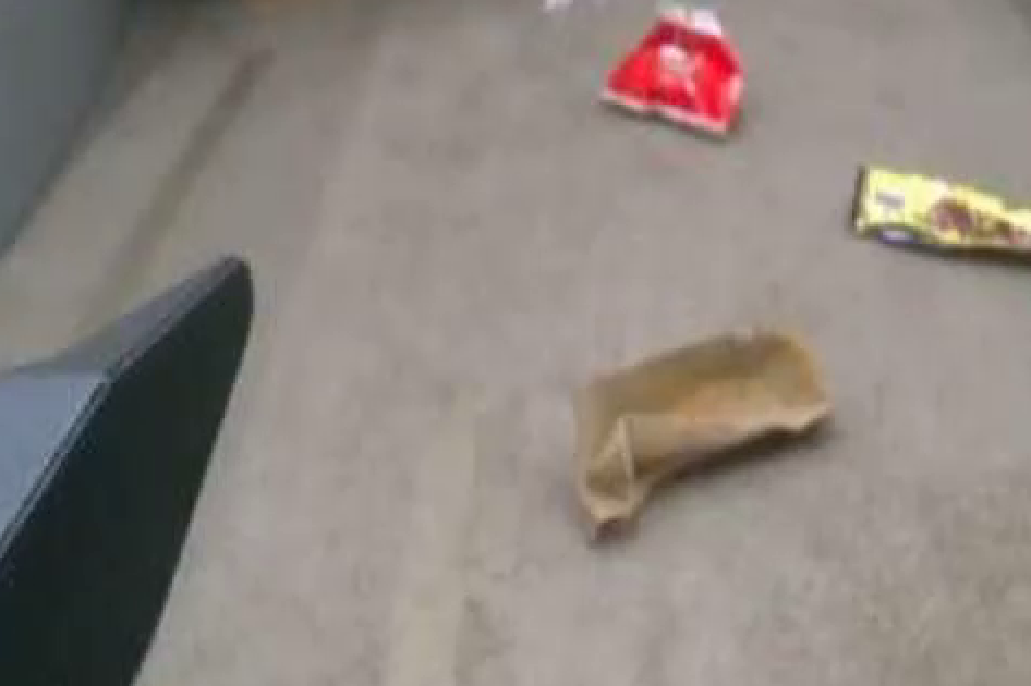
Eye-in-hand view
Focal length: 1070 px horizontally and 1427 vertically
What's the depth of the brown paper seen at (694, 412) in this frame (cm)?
71.7 centimeters or so.
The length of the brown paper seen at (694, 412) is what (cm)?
It's about 17.7 centimeters long.
